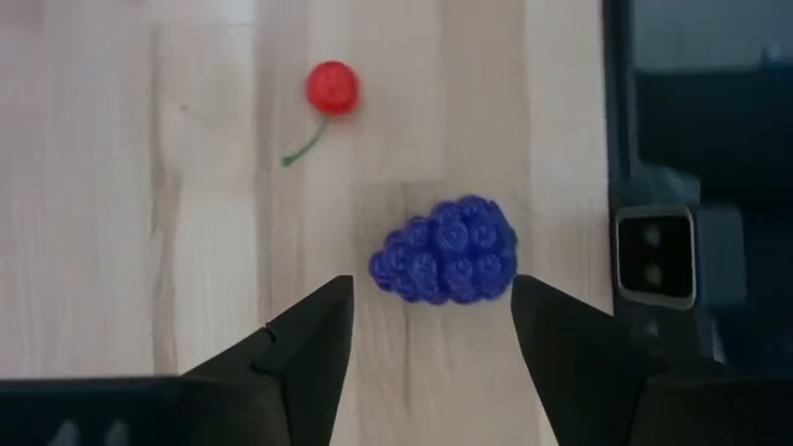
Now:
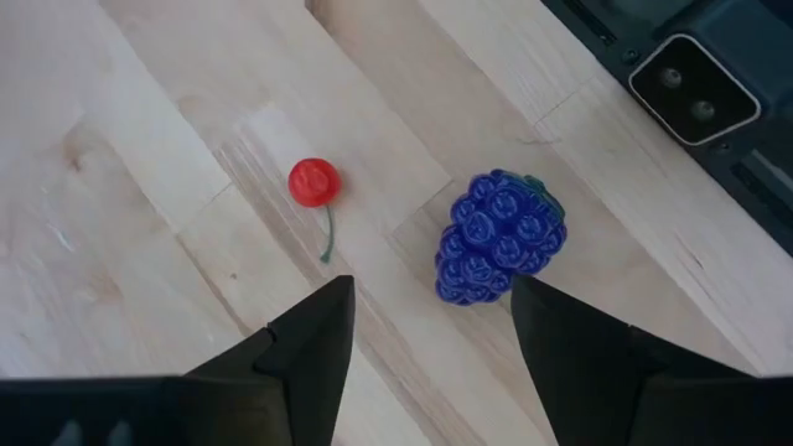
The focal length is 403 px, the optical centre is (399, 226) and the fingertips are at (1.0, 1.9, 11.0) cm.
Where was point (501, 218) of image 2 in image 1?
[474, 242]
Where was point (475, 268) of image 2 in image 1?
[423, 265]
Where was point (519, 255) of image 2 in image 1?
[465, 281]
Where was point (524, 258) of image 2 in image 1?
[465, 286]
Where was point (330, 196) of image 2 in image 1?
[338, 111]
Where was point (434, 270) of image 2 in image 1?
[380, 243]
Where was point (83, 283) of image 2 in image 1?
out of view
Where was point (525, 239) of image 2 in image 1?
[480, 273]
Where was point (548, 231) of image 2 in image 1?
[499, 279]
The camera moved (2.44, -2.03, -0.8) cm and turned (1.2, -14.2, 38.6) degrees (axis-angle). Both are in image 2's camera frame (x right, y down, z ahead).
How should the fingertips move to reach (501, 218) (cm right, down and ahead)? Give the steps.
In image 1: (474, 242)
Lens distortion: small
Corrected for the turn = (474, 242) rotated by (-1.2, 14.2, -38.6) degrees = (573, 163)
Disparity in x = 573 - 501 = 72 px
Pixels from centre = 573 - 399 = 174 px
Depth = (focal length × move right - pixels from centre × move ahead) / disparity = (403 × 2.44 - 174 × (-0.8)) / 72 = (983.32 - (-139.2)) / 72 = 1122.52 / 72 = 15.6 cm
Right of the camera = (x - centre x) × depth / focal length = (501 - 399) × 15.6 / 403 = 3.9 cm
Down from the camera = (y - centre y) × depth / focal length = (218 - 226) × 15.6 / 403 = -0.3 cm
Offset = (right, down, depth) - fingertips = (3.9, -0.3, 15.6) - (1.0, 1.9, 11.0) = (2.9, -2.2, 4.6) cm
Would closing now pinch that exact spot? no
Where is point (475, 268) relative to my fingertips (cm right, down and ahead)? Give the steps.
In image 1: (423, 265)
Lens distortion: small
Corrected for the turn = (423, 265) rotated by (-1.2, 14.2, -38.6) degrees = (543, 217)
Disparity in x = 543 - 475 = 68 px
Pixels from centre = 543 - 399 = 144 px
Depth = (focal length × move right - pixels from centre × move ahead) / disparity = (403 × 2.44 - 144 × (-0.8)) / 68 = (983.32 - (-115.2)) / 68 = 1098.52 / 68 = 16.2 cm
Right of the camera = (x - centre x) × depth / focal length = (475 - 399) × 16.2 / 403 = 3.1 cm
Down from the camera = (y - centre y) × depth / focal length = (268 - 226) × 16.2 / 403 = 1.7 cm
Offset = (right, down, depth) - fingertips = (3.1, 1.7, 16.2) - (1.0, 1.9, 11.0) = (2.1, -0.2, 5.2) cm
Would closing now pinch that exact spot? no
